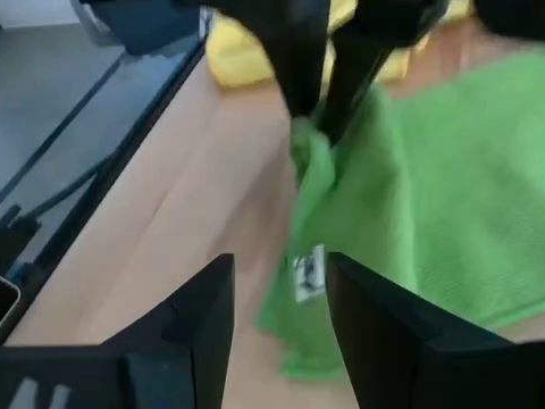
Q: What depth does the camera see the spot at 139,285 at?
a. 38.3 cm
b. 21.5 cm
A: b. 21.5 cm
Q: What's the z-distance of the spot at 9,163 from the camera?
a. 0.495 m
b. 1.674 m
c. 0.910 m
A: b. 1.674 m
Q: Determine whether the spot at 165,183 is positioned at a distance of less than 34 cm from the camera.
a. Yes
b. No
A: a. Yes
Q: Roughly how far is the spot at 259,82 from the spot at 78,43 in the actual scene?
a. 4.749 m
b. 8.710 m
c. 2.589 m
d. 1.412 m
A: c. 2.589 m
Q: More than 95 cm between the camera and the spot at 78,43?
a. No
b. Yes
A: b. Yes
